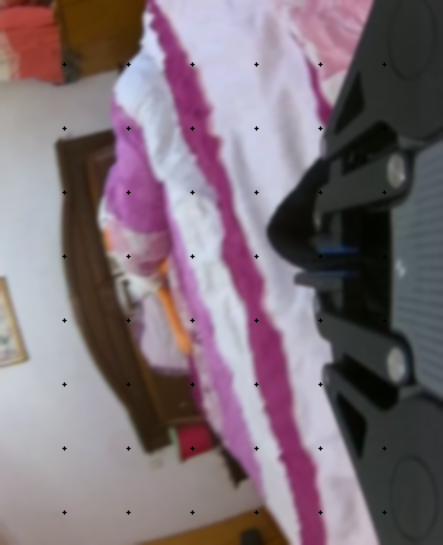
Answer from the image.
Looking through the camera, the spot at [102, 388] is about 196.0 cm away.
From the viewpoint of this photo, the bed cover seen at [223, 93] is 32.3 cm away.
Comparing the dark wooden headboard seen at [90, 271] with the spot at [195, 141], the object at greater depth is the dark wooden headboard seen at [90, 271].
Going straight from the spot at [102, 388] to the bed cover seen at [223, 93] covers 204.6 cm.
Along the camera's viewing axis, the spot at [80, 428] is 191.5 cm out.
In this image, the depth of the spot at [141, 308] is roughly 183.9 cm.
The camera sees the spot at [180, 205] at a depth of 60.8 cm.
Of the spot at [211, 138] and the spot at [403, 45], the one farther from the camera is the spot at [211, 138].
